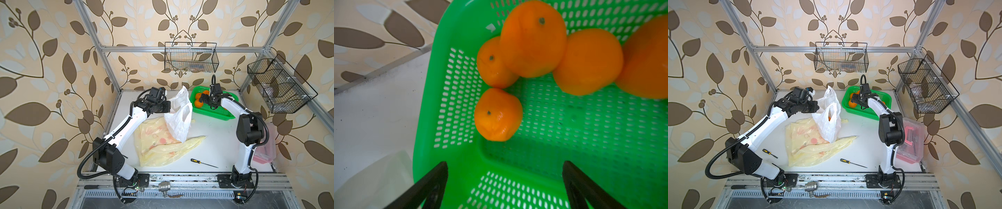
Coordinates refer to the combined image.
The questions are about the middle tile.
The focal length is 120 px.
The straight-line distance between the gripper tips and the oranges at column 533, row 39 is 0.12 metres.
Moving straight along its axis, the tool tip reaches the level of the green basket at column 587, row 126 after 0.08 metres.
